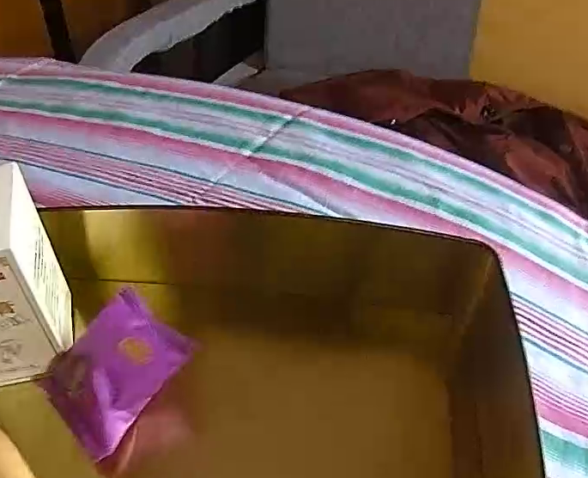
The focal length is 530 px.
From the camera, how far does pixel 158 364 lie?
0.736ft

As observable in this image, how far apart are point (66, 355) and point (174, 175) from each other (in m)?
0.18

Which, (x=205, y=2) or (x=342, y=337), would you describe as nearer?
(x=342, y=337)

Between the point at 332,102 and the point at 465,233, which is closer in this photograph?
the point at 465,233

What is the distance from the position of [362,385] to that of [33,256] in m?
0.16

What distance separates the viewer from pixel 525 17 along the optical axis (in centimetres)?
73.4

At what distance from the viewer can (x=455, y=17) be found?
0.78 meters

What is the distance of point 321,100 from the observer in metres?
0.63

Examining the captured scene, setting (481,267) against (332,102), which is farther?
(332,102)

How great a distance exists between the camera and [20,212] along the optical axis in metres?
0.19

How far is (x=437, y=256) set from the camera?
0.25 m

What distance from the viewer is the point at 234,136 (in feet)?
1.32

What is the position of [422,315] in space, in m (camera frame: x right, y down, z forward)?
(0.068, 0.036, 0.269)

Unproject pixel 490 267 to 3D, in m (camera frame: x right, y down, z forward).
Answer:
(0.097, 0.010, 0.246)

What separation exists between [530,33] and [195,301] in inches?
29.52

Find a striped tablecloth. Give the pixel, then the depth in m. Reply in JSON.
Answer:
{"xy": [155, 128], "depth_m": 0.413}

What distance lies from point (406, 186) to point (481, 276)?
0.12m

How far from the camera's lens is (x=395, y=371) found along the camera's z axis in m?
0.24
